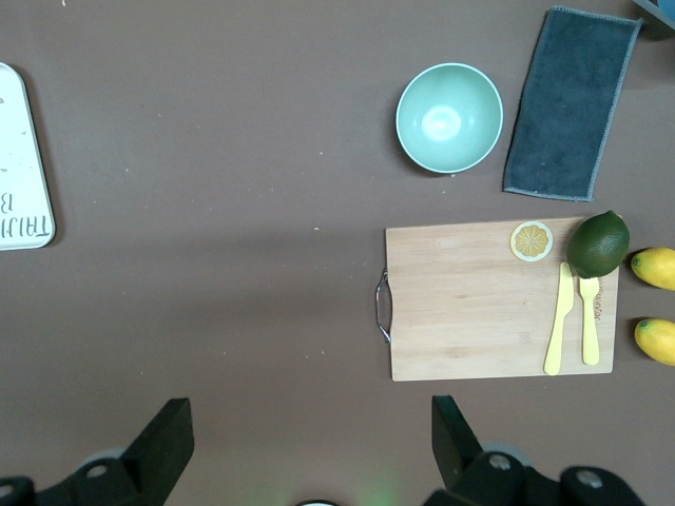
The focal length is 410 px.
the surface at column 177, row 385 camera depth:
65 cm.
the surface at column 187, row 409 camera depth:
15 cm.
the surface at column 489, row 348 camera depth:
61 cm.
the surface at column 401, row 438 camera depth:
65 cm.
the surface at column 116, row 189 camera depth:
60 cm.
